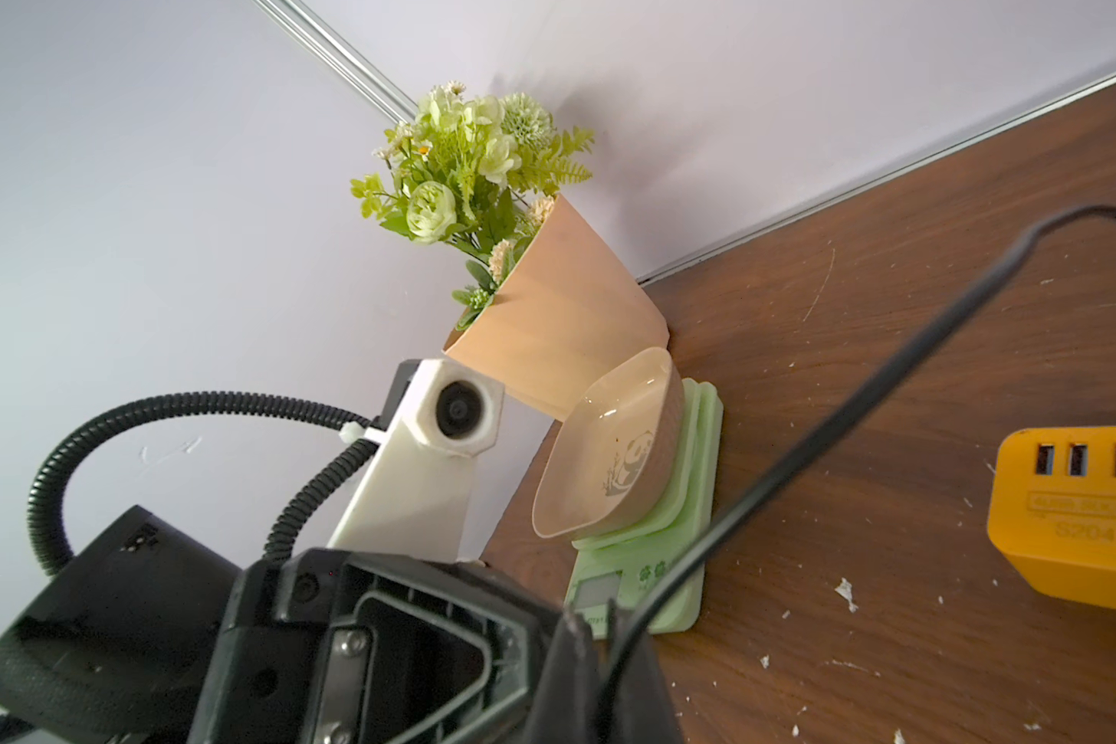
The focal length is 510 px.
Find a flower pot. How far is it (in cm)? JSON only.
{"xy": [569, 319], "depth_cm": 47.6}
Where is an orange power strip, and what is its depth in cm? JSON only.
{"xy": [1110, 524], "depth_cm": 16.0}
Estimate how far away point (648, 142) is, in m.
0.552
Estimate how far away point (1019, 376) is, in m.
0.240
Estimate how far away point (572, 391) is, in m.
0.511
